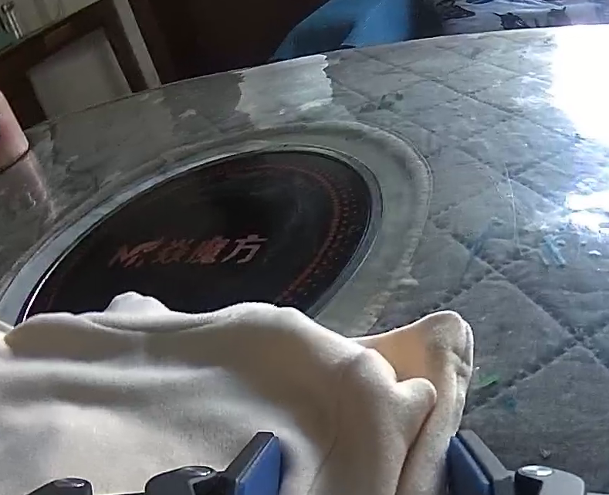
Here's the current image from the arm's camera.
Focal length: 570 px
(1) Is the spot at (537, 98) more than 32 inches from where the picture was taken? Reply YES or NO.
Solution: NO
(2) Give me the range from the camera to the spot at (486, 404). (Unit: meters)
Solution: 0.178
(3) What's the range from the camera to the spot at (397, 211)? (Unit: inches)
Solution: 11.6
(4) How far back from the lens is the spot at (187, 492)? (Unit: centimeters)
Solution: 8.7
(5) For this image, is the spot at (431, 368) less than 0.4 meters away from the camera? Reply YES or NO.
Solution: YES
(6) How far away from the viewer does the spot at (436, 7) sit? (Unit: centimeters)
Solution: 159.2
